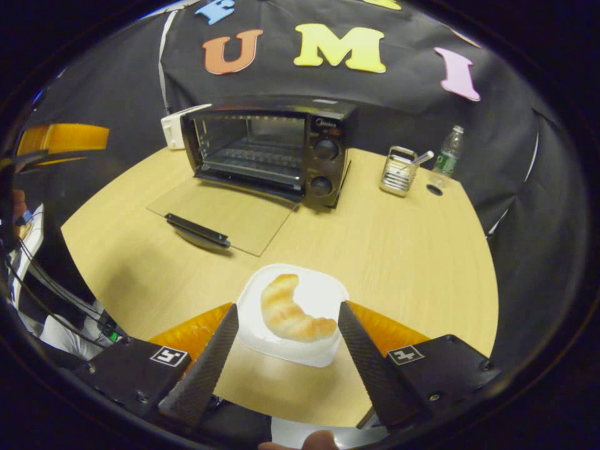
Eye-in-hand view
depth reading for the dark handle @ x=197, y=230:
0.288 m
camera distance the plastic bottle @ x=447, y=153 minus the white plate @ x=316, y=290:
0.164 m
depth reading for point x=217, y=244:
0.291 m
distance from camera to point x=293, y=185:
0.397 m
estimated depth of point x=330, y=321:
0.220 m
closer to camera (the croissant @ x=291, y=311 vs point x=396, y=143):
the croissant @ x=291, y=311
